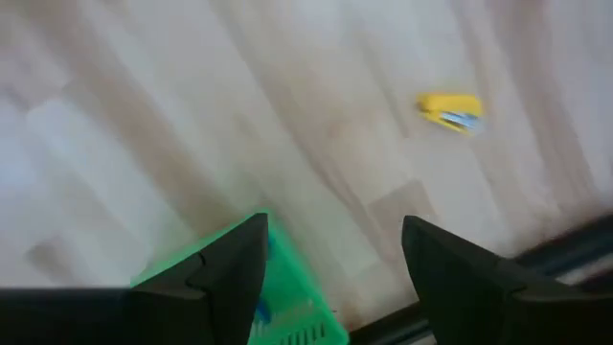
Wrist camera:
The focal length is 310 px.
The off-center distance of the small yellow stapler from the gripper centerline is 8.5 centimetres to the right.
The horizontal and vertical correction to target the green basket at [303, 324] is 1.3 centimetres to the left and 13.5 centimetres down.
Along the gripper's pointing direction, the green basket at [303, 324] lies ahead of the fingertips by 8.6 centimetres.
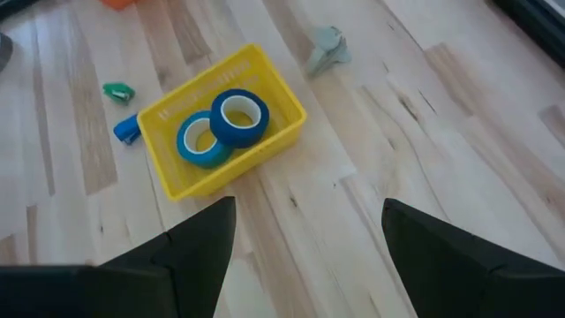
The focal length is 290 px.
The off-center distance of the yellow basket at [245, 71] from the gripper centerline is 5.3 centimetres to the left.
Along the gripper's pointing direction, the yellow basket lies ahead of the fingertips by 24.2 centimetres.
